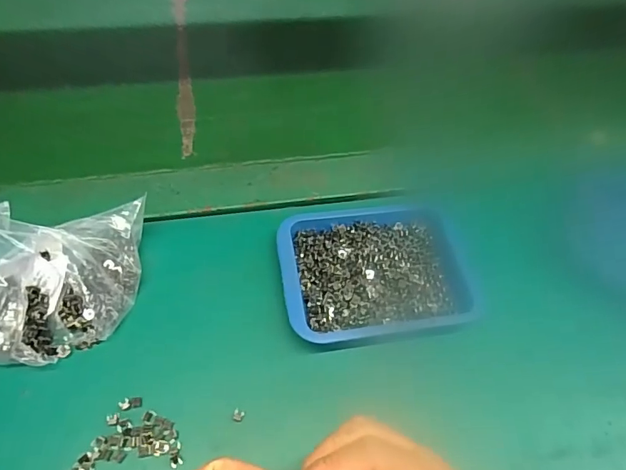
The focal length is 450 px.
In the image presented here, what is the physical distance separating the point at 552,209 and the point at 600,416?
0.205 m

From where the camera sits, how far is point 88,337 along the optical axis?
33.7 centimetres

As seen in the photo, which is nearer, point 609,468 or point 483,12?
point 609,468

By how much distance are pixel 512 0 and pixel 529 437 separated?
1009 millimetres

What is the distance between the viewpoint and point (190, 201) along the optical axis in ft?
1.358

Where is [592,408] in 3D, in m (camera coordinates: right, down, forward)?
(0.210, 0.130, 0.339)

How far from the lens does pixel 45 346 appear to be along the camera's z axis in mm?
326

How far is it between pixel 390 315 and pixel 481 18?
994 mm

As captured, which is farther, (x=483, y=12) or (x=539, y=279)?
(x=483, y=12)

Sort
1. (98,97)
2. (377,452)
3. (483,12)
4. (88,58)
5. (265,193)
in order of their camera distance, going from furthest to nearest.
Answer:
(483,12)
(88,58)
(98,97)
(265,193)
(377,452)

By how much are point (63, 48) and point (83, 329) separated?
39.6cm

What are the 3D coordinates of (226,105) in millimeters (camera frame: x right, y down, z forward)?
(-96, -144, 502)

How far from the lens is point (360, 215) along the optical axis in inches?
16.12

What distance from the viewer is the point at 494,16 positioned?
1.061 m

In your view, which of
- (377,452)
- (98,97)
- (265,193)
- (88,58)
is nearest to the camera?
(377,452)

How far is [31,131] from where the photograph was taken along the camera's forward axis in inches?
19.09

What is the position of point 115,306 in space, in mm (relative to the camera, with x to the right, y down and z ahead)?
(-153, 55, 349)

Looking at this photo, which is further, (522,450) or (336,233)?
(336,233)

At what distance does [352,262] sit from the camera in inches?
14.67

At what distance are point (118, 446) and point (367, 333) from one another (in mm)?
187

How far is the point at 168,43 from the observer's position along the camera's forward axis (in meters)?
0.565

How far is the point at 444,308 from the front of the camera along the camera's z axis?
373 mm

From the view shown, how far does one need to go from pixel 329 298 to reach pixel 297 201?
107 millimetres
